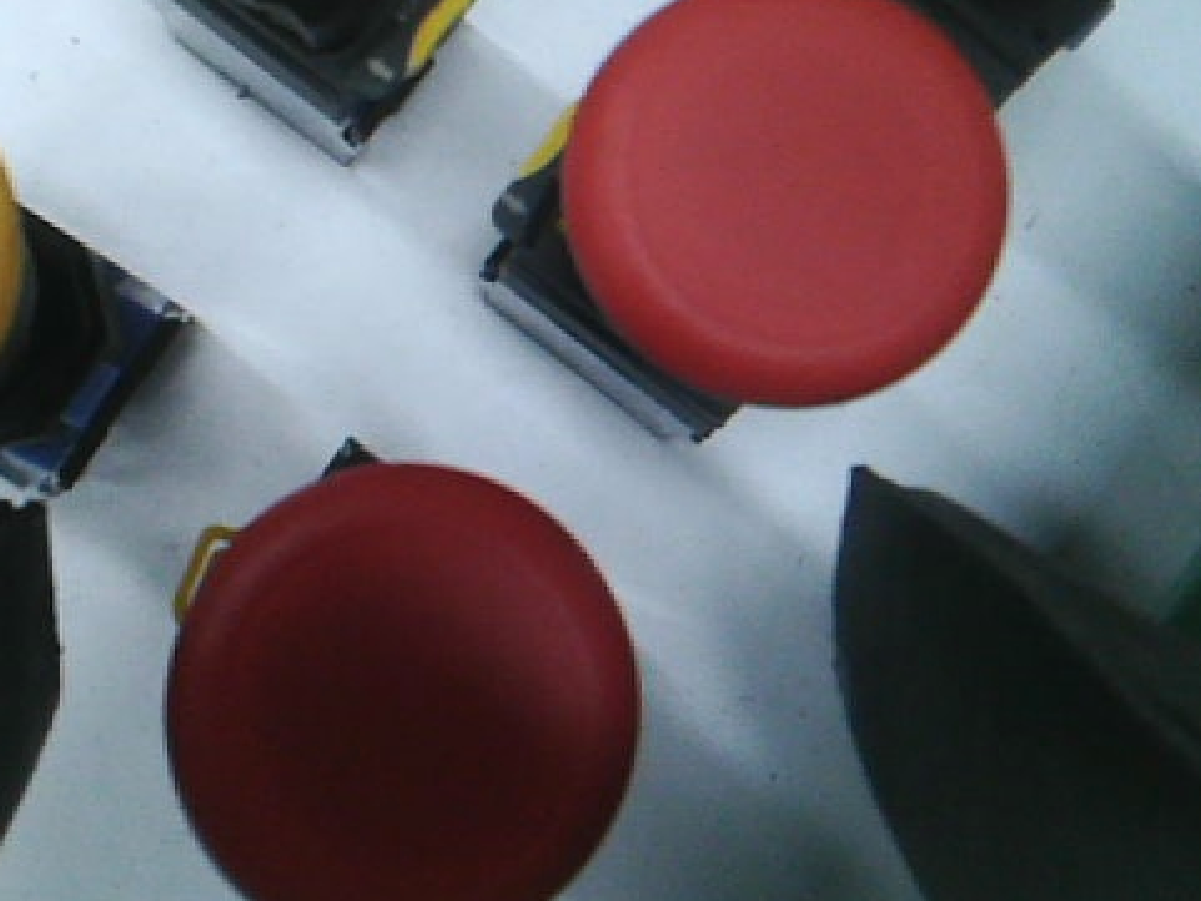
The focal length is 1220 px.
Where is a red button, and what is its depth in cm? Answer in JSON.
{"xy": [400, 702], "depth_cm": 9.7}
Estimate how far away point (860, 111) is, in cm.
10.5
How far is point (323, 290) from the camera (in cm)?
17.7
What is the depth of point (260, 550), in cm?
10.0
